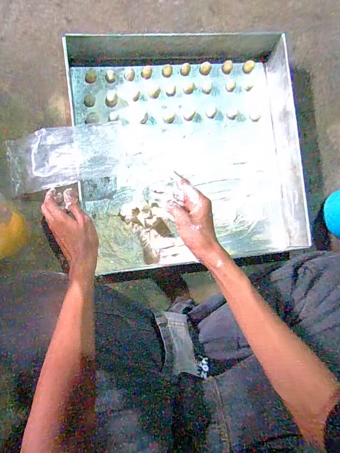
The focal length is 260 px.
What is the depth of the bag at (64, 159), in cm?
48.2
